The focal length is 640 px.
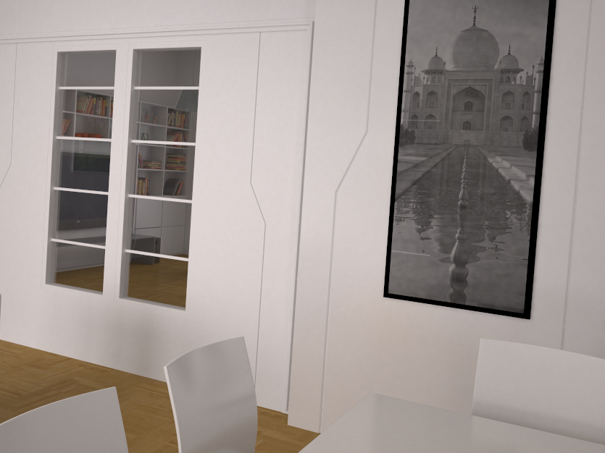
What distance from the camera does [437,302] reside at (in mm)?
3565

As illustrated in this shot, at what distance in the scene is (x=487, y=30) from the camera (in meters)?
3.37

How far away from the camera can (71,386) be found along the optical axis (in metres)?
4.37

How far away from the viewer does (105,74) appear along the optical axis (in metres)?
4.78

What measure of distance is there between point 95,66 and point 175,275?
1.73 meters

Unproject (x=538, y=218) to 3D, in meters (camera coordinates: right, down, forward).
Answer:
(1.21, -0.04, 3.33)

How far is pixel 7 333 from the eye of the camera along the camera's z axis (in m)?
5.28

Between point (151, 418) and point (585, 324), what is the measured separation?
2.51m

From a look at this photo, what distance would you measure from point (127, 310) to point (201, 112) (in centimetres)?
157

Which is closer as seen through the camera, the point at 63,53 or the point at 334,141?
the point at 334,141

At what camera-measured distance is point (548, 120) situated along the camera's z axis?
328 cm

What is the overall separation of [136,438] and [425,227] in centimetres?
200

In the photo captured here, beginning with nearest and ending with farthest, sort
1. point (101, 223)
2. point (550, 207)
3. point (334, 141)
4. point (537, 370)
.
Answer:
point (537, 370) → point (550, 207) → point (334, 141) → point (101, 223)

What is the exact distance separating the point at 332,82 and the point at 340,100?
4.7 inches

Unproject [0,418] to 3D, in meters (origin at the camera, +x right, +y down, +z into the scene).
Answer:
(-1.77, 1.13, 3.76)

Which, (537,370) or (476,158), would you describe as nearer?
(537,370)

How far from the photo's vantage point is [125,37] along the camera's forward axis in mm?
4602

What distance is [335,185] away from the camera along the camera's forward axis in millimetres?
3798

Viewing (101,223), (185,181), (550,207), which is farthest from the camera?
(101,223)

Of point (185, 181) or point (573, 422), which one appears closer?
point (573, 422)

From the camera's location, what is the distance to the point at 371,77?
3679 mm

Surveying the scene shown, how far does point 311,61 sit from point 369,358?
184 cm

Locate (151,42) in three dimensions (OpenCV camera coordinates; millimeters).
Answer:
(-1082, -1323, 4524)
